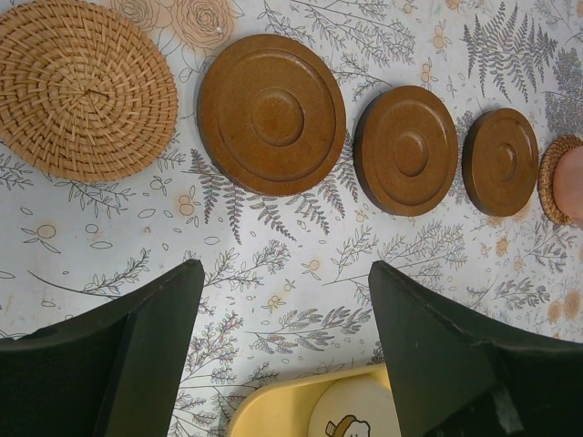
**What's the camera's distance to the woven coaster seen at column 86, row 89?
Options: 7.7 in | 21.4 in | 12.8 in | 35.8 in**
7.7 in

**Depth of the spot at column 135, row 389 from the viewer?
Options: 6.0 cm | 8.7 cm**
8.7 cm

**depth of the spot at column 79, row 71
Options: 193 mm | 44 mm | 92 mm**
193 mm

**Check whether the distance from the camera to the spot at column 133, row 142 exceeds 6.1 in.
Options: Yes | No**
Yes

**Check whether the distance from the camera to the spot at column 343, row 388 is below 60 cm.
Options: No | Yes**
Yes

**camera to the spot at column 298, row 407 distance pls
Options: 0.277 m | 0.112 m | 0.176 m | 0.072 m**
0.277 m

